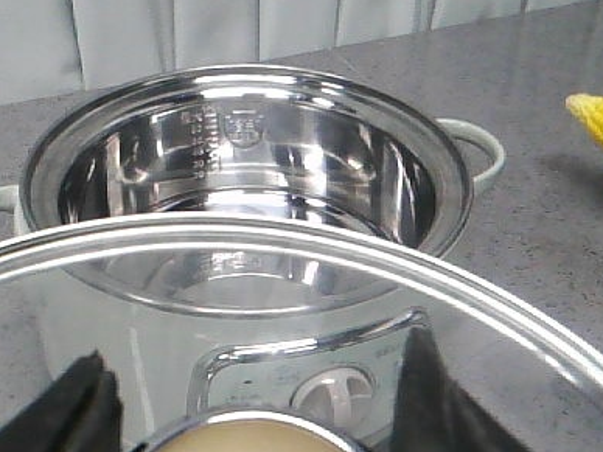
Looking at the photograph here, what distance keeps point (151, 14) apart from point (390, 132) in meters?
0.382

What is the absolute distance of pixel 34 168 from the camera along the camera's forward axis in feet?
1.293

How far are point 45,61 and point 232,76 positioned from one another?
309 mm

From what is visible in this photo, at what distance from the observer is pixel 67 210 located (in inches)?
15.75

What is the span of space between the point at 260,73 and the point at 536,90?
1.314 feet

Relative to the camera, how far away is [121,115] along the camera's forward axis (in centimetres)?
46.1

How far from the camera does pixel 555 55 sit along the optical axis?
0.862m

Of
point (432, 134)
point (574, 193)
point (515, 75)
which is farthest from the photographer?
point (515, 75)

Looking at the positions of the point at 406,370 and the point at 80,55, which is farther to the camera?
the point at 80,55

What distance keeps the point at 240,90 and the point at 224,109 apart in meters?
0.016

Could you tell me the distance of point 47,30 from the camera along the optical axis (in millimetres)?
704

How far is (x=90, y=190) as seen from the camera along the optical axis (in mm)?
435

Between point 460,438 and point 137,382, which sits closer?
point 460,438

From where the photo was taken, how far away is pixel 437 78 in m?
0.806

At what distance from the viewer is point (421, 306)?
202mm

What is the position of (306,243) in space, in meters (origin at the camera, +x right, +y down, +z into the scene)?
(0.001, 0.005, 0.203)

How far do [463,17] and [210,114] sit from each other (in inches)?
20.77

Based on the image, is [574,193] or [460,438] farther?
[574,193]

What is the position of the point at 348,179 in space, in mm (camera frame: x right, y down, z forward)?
(30, -30, 490)

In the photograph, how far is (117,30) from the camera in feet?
2.405

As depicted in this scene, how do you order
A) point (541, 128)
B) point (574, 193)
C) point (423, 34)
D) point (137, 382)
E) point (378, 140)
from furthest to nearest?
point (423, 34) > point (541, 128) > point (574, 193) > point (378, 140) > point (137, 382)

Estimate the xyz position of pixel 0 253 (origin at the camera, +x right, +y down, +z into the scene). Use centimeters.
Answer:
(-7.1, 0.7, 17.9)

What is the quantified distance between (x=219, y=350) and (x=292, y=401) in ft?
0.135
